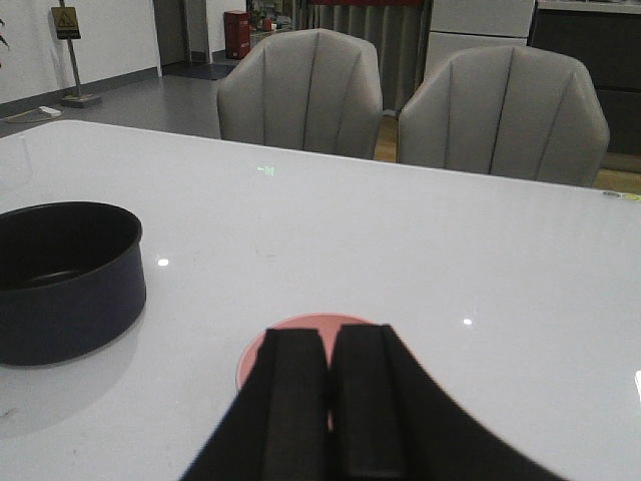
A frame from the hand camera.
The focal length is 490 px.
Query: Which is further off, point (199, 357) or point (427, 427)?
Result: point (199, 357)
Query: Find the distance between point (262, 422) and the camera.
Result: 7.9 cm
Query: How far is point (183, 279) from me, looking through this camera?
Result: 56.2 cm
